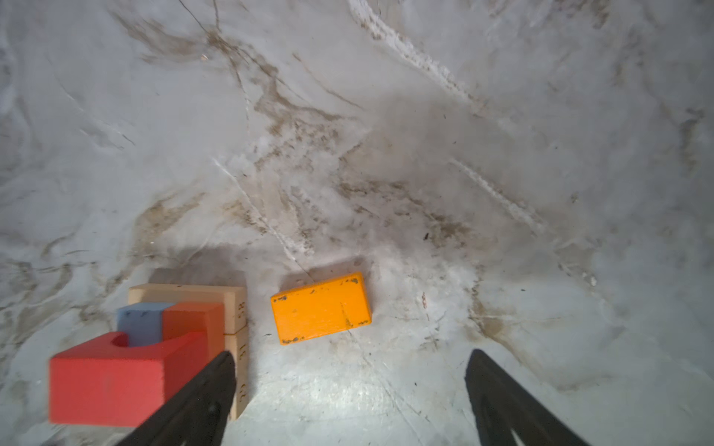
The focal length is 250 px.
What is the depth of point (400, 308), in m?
0.160
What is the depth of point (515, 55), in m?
0.155
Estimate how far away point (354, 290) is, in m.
0.149
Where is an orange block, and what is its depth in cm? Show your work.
Pixel: (320, 307)
Edge pixels: (275, 321), (366, 297)
Apparent size = √((366 - 275)² + (321 - 297)²) = 94 px
Real size ≈ 5.8 cm
Depth = focal length · real size / apparent size = 250 · 5.8 / 94 = 15.4 cm
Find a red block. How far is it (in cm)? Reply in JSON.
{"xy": [108, 380], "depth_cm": 11.1}
